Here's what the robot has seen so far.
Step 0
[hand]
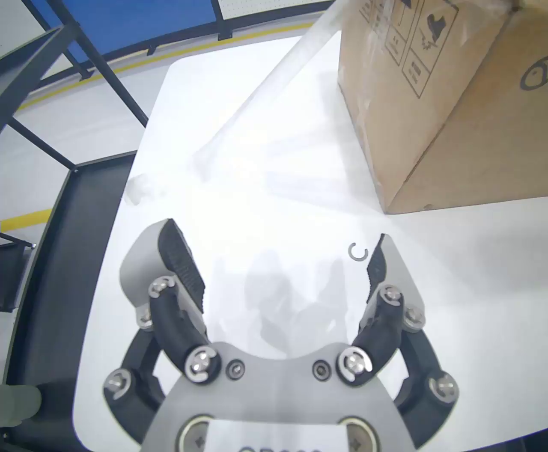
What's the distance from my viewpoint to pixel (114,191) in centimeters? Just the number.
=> 61.1
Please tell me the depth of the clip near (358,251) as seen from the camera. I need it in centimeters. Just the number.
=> 19.4
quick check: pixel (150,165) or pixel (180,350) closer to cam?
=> pixel (180,350)
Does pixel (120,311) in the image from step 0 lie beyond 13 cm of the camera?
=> yes
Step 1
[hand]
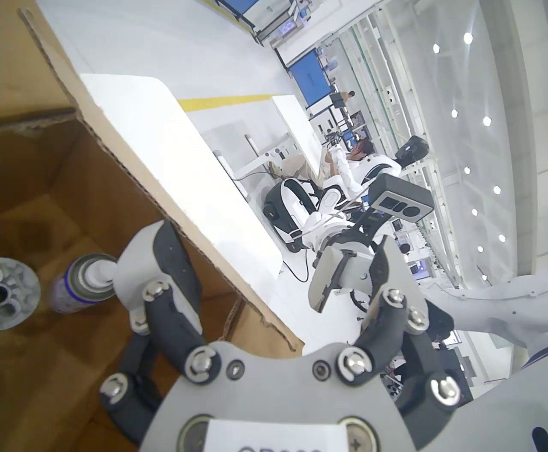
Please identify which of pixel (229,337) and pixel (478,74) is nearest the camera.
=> pixel (229,337)
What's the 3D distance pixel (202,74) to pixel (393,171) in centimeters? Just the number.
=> 199.4
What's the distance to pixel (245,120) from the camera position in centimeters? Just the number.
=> 241.7
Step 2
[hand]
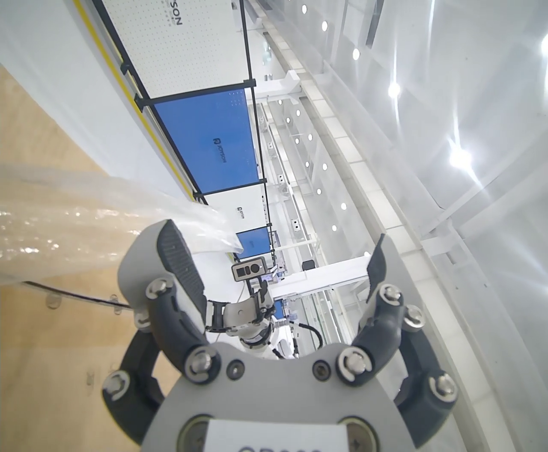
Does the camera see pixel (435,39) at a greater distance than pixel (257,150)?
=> yes
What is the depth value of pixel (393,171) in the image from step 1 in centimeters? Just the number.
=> 157.3
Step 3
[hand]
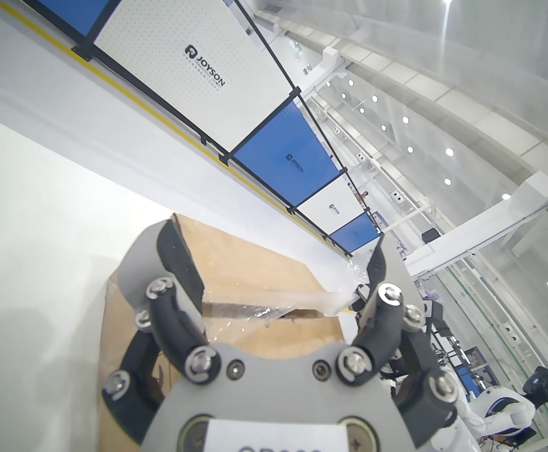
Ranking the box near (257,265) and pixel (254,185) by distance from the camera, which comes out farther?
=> pixel (254,185)
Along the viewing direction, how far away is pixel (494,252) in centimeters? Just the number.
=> 521.3
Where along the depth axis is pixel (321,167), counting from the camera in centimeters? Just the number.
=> 298.6
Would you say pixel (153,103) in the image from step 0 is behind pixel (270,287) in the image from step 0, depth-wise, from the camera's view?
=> yes
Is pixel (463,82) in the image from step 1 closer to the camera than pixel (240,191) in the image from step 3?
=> no
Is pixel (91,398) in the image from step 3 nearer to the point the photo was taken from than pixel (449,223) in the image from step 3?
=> yes
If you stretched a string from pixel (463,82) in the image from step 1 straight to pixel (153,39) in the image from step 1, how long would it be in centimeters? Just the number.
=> 655.9
